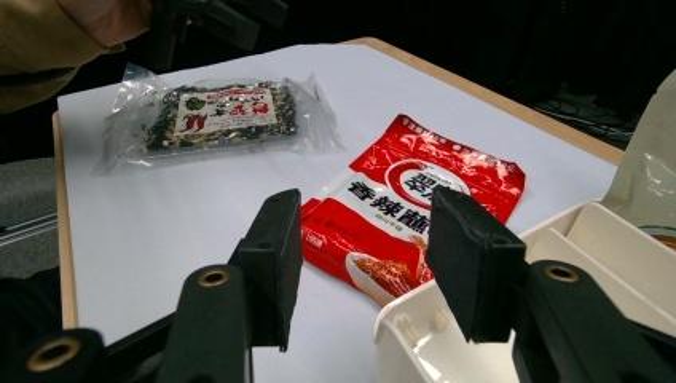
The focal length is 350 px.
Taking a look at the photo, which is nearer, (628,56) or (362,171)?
(362,171)

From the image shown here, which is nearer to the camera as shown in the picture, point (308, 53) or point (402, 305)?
point (402, 305)

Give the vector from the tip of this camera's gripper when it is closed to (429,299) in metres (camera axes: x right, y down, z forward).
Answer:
(0.046, 0.058, 0.094)

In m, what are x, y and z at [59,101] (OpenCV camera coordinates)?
(-0.395, -0.128, 0.489)

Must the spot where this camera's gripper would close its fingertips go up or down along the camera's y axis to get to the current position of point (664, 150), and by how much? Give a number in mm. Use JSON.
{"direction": "up", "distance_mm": 33}

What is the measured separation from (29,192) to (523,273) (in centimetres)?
179.5

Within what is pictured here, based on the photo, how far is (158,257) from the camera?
0.284m

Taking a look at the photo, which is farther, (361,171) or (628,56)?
(628,56)

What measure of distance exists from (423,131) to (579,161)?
0.568ft

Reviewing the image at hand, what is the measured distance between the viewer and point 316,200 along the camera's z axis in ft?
1.056

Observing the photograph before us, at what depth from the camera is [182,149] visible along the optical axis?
15.03 inches

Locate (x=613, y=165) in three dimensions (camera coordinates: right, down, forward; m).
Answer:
(0.299, -0.028, 0.373)

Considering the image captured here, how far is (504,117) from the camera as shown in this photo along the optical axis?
45.1 cm

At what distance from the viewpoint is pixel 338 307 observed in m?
0.250

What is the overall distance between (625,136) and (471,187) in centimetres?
177.5

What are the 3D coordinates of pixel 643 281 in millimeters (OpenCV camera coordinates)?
(197, 58, 222)

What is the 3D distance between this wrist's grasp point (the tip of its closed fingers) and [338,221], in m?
0.173

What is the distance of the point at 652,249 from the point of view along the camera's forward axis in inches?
8.36

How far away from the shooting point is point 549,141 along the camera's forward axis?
408mm

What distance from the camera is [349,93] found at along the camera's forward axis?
0.503 m

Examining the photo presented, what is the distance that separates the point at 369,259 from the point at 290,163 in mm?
166

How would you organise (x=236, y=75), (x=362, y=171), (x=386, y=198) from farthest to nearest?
(x=236, y=75) > (x=362, y=171) > (x=386, y=198)

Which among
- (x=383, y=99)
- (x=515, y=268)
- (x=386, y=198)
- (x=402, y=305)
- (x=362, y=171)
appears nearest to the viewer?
(x=515, y=268)

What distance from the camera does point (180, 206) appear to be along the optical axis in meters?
0.328

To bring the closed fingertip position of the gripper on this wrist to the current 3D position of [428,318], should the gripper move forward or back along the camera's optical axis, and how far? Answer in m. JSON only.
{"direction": "forward", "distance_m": 0.104}

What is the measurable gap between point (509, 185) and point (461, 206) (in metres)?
0.280

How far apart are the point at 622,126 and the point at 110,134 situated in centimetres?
209.8
